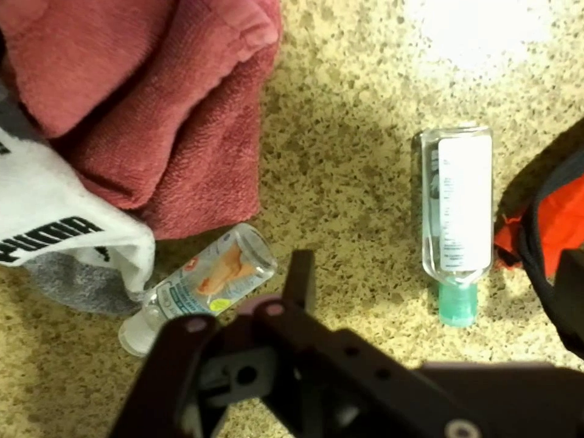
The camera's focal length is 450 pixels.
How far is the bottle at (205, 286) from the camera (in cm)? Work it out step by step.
Real size: about 10.0 cm
Endpoints: (123, 347), (265, 242)
Size in pixels = sqrt((265 - 123)^2 + (347 - 242)^2) = 177 px
Distance from the camera = focal length * real size / size in pixels = 450 * 10.0 / 177 = 25.4 cm
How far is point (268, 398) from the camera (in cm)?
11.5
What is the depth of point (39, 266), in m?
0.26
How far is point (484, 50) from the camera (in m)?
0.24
